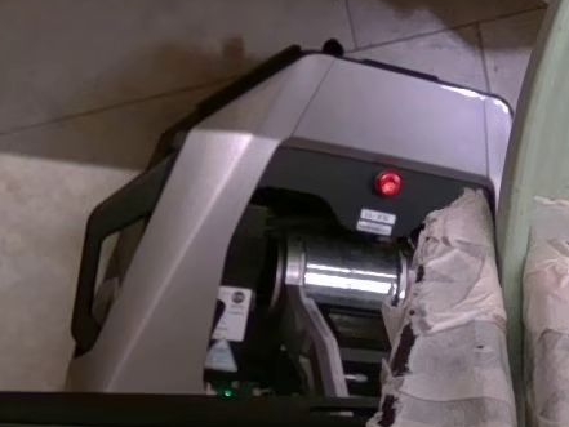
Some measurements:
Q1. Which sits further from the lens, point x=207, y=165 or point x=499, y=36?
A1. Point x=499, y=36.

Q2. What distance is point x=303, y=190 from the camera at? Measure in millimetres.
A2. 893 mm.

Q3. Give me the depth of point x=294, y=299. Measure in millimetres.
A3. 925 mm.

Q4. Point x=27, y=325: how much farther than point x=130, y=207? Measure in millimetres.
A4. 225 mm.

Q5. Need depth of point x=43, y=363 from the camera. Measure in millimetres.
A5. 1111 mm.

